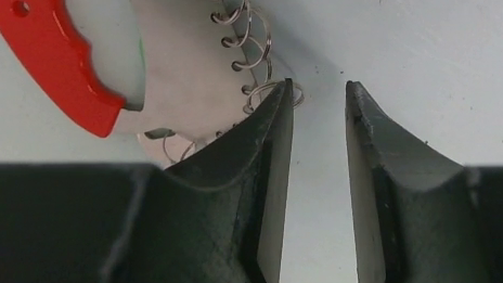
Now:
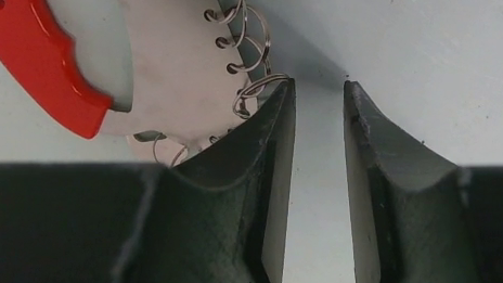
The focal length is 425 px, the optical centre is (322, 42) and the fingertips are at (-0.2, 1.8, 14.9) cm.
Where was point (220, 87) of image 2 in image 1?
[226, 84]
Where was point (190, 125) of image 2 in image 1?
[197, 121]
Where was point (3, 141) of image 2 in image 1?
[22, 141]
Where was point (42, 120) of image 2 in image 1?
[59, 121]
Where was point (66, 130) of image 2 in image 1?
[82, 129]
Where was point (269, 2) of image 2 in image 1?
[269, 5]
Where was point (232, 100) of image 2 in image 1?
[237, 96]
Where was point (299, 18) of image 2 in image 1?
[296, 19]
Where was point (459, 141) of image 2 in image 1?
[446, 132]
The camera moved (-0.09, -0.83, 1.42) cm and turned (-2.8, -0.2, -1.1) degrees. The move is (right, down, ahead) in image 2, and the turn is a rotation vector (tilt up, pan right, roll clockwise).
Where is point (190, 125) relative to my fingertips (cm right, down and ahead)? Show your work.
In image 1: (197, 121)
Lens distortion: small
Without the rotation = (197, 121) rotated by (2.8, 0.2, 1.1) degrees = (198, 97)
Shift in y = 97 - 125 = -28 px
Pixels from centre = 97 - 42 = 55 px
Depth = (focal length × move down - pixels from centre × move ahead) / shift = (425 × (-0.83) - 55 × 1.42) / (-28) = (-352.75 - 78.1) / (-28) = -430.85 / (-28) = 15.4 cm
Right of the camera = (x - centre x) × depth / focal length = (190 - 322) × 15.4 / 425 = -4.8 cm
Down from the camera = (y - centre y) × depth / focal length = (125 - 42) × 15.4 / 425 = 3.0 cm
From the fingertips = (right, down, depth) - fingertips = (-4.8, 3.0, 15.4) - (-0.2, 1.8, 14.9) = (-4.6, 1.2, 0.5) cm
Is that point where the fingertips would close? maybe
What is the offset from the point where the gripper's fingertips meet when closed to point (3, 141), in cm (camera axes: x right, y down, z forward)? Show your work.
In image 1: (22, 141)
Lens distortion: small
Without the rotation = (22, 141) rotated by (2.8, 0.2, 1.1) degrees = (26, 113)
Shift in y = 113 - 141 = -28 px
Pixels from centre = 113 - 42 = 71 px
Depth = (focal length × move down - pixels from centre × move ahead) / shift = (425 × (-0.83) - 71 × 1.42) / (-28) = (-352.75 - 100.82) / (-28) = -453.57 / (-28) = 16.2 cm
Right of the camera = (x - centre x) × depth / focal length = (3 - 322) × 16.2 / 425 = -12.2 cm
Down from the camera = (y - centre y) × depth / focal length = (141 - 42) × 16.2 / 425 = 3.8 cm
From the fingertips = (right, down, depth) - fingertips = (-12.2, 3.8, 16.2) - (-0.2, 1.8, 14.9) = (-12.0, 2.0, 1.3) cm
Is that point where the fingertips would close? no
